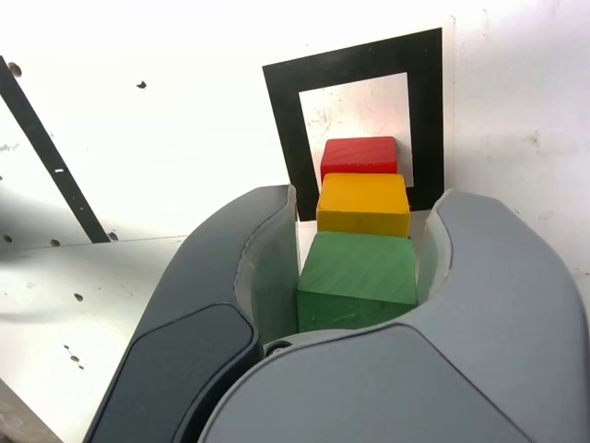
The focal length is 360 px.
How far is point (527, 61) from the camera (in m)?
0.18
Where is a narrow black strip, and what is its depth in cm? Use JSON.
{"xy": [46, 149], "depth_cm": 26.7}
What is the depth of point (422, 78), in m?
0.20
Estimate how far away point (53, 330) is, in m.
0.40
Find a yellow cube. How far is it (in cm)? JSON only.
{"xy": [364, 204], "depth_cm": 15.9}
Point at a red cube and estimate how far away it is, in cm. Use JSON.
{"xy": [359, 155], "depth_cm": 19.5}
